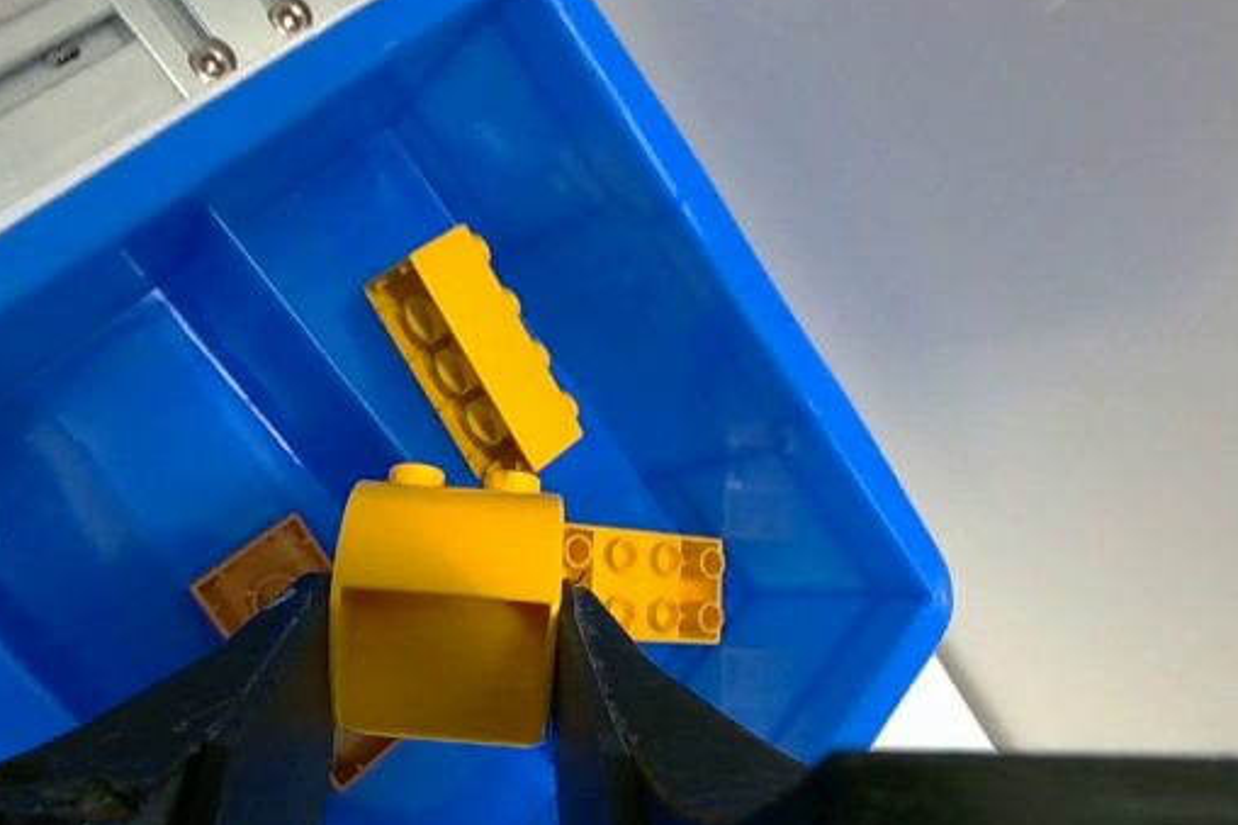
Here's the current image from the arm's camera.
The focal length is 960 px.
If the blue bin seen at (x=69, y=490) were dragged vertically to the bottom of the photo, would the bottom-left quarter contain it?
Yes.
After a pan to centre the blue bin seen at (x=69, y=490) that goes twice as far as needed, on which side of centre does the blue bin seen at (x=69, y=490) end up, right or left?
Right.
